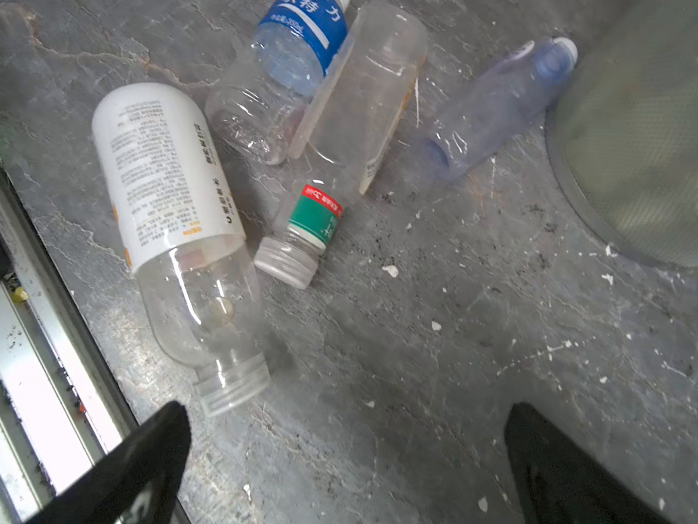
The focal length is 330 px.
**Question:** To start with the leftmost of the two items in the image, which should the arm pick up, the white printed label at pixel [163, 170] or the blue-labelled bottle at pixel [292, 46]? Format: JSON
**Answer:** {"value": "the white printed label"}

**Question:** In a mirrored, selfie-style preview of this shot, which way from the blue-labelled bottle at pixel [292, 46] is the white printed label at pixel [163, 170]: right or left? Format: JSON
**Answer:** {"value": "right"}

